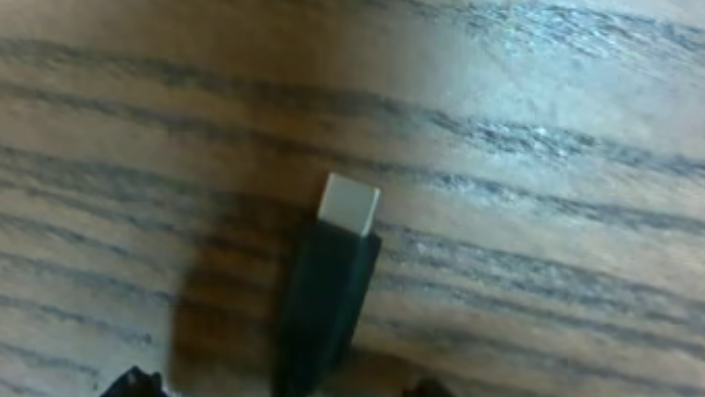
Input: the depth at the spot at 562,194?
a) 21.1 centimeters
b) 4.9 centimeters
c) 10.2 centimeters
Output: c)
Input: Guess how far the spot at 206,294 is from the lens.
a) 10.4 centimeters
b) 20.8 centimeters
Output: a)
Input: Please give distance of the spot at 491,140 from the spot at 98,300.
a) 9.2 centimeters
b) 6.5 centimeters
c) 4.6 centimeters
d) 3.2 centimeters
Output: b)
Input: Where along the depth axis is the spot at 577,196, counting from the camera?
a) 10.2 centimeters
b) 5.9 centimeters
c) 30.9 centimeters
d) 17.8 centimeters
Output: a)
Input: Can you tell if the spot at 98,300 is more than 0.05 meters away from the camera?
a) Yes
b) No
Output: a)
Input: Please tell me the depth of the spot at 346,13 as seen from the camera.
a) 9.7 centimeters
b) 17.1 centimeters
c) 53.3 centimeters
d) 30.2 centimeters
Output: a)
